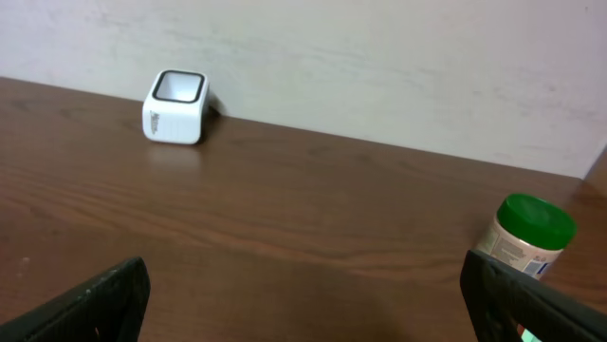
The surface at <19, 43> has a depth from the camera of 580 mm.
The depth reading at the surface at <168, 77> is 508 mm.
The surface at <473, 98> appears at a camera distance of 567 mm.
